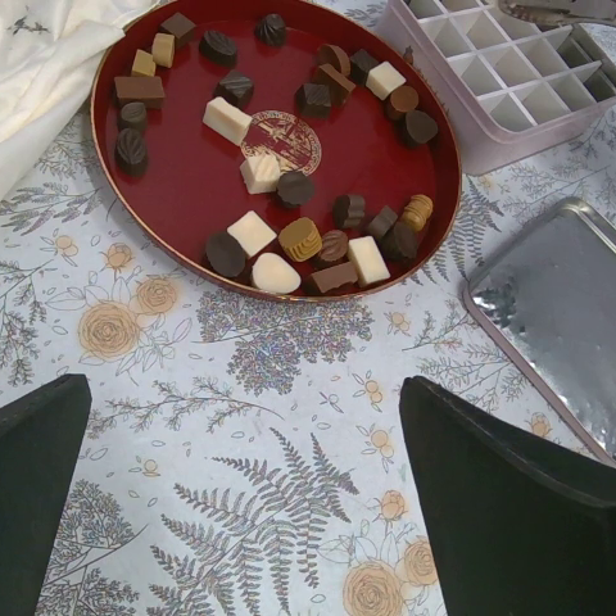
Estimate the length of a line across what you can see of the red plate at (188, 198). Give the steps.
Real size ≈ 29.7 cm
Opposite edges: (98, 150), (456, 150)
Size in pixels = 456 - 98 = 358 px
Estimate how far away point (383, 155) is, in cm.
47.5
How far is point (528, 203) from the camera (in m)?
0.500
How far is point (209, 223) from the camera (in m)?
0.408
